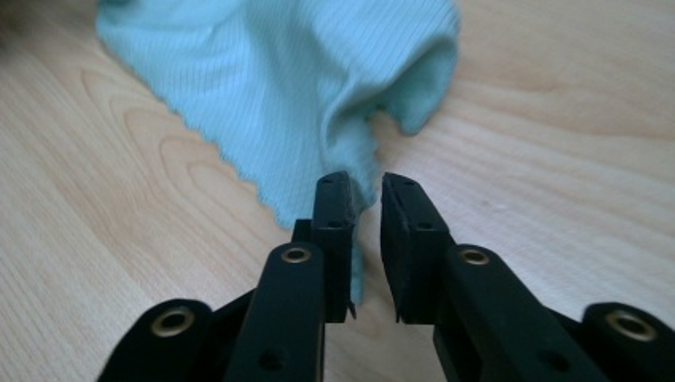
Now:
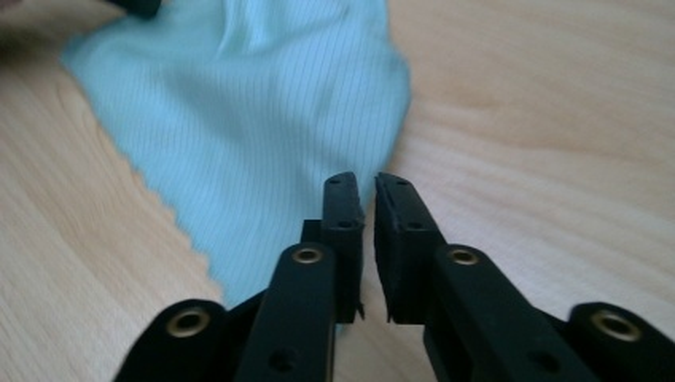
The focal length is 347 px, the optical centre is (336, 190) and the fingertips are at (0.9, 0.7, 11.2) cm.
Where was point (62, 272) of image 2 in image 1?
[96, 271]
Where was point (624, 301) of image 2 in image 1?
out of view
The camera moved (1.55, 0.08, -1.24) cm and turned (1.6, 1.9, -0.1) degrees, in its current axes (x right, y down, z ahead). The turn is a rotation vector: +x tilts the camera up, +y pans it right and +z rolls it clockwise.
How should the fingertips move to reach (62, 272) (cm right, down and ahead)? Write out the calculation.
Same point in image 1: (96, 271)
Lens distortion: small
With the camera's turn undone = (96, 271) rotated by (-1.6, -1.9, 0.1) degrees = (77, 283)
Parallax in x = 77 - 62 = 15 px
Pixels from centre = 77 - 336 = -259 px
Depth = (focal length * move right - pixels from centre * move ahead) / parallax = (347 * 1.55 - (-259) * (-1.24)) / 15 = (537.85 - 321.16) / 15 = 216.69 / 15 = 14.4 cm
Right of the camera ≈ -11.5 cm
Down from the camera ≈ 3.5 cm
Offset = (right, down, depth) - fingertips = (-11.5, 3.5, 14.4) - (0.9, 0.7, 11.2) = (-12.4, 2.8, 3.2) cm
Between the fingers? no
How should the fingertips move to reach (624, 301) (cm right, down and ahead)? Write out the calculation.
Same point in image 1: out of view, so can't triangulate
Depth by eye ≈ 12.0 cm
Right of the camera ≈ 10.1 cm
Down from the camera ≈ 3.9 cm
Offset = (right, down, depth) - fingertips = (10.1, 3.9, 12.0) - (0.9, 0.7, 11.2) = (9.2, 3.2, 0.8) cm
Between the fingers? no
